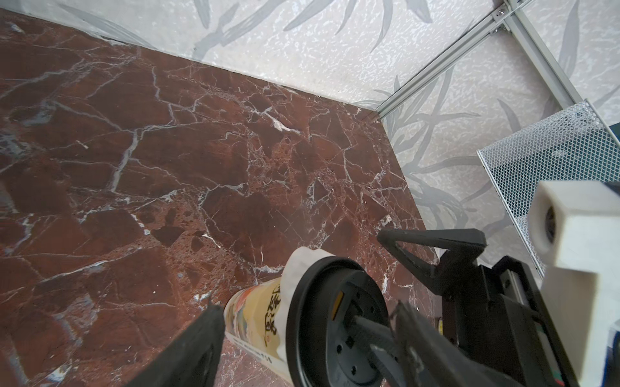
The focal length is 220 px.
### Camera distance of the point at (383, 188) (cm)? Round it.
Roughly 59 cm.

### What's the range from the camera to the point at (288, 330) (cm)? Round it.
It's roughly 13 cm from the lens.

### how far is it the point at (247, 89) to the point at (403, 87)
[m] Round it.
0.54 m

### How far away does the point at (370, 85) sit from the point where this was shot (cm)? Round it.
The point at (370, 85) sits about 66 cm away.

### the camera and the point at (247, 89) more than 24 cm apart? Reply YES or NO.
YES.

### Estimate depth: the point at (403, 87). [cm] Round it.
Estimated at 71 cm.

